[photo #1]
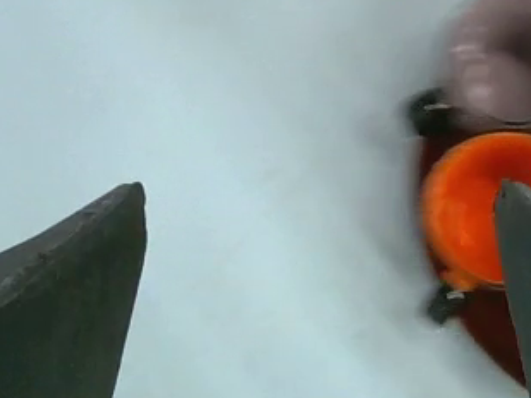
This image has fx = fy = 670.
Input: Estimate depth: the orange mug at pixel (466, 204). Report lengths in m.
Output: 0.380 meters
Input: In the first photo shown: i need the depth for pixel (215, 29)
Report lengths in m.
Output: 0.539 meters
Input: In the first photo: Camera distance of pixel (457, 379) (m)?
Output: 0.436 meters
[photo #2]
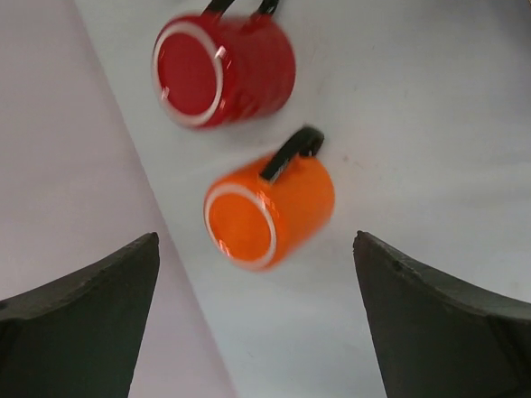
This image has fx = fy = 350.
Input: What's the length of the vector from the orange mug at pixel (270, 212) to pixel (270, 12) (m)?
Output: 0.160 meters
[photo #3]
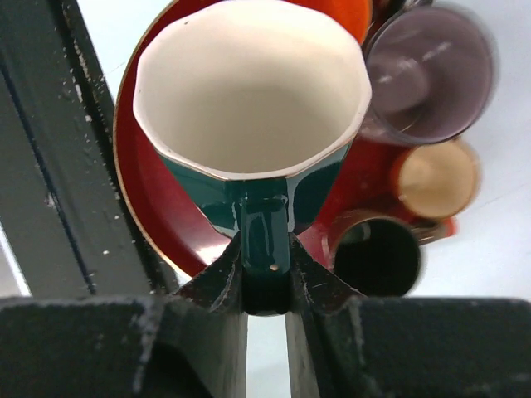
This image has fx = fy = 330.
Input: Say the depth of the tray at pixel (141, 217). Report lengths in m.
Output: 0.296 meters
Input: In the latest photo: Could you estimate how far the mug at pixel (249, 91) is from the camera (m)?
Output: 0.136 meters
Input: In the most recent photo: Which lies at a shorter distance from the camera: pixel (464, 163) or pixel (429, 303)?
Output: pixel (429, 303)
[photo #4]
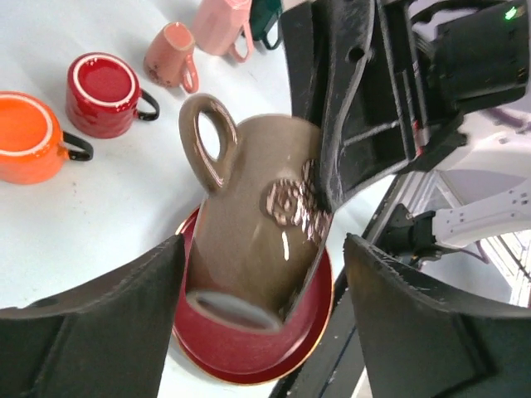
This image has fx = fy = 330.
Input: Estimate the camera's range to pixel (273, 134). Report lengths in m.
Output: 0.146 meters
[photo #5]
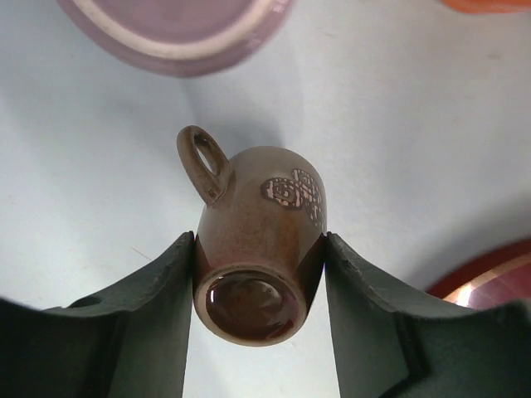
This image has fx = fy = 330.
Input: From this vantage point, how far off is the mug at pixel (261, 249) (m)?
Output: 0.109 meters
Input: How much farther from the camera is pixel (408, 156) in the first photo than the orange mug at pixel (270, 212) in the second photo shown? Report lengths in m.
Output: 0.214 meters
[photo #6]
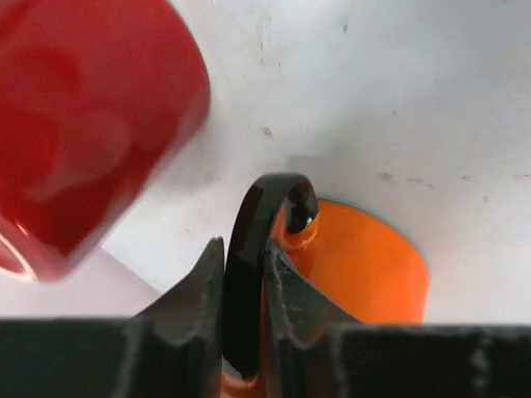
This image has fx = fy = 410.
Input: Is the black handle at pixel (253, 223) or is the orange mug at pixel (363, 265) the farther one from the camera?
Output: the orange mug
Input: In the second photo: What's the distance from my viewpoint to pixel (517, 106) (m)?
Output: 0.219 meters
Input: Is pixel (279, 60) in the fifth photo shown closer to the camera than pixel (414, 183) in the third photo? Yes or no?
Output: yes
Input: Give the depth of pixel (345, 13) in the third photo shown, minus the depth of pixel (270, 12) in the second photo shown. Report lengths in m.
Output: -0.054 meters
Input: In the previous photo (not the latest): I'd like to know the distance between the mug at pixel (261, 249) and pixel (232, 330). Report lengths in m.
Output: 0.034 meters
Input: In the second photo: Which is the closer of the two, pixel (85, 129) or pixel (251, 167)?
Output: pixel (251, 167)
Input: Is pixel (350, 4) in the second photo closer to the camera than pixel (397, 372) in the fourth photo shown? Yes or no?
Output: no
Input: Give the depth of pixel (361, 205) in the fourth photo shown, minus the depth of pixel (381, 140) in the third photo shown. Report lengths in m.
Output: 0.432 meters
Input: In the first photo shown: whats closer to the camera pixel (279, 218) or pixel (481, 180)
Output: pixel (481, 180)
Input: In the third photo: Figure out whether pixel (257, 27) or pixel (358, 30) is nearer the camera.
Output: pixel (257, 27)
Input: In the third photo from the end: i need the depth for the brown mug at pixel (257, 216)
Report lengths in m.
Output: 0.129 meters
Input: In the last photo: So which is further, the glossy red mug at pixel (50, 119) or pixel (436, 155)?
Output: pixel (436, 155)
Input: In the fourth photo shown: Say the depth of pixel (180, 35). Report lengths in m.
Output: 0.466 meters
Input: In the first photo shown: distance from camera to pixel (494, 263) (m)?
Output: 0.361 meters
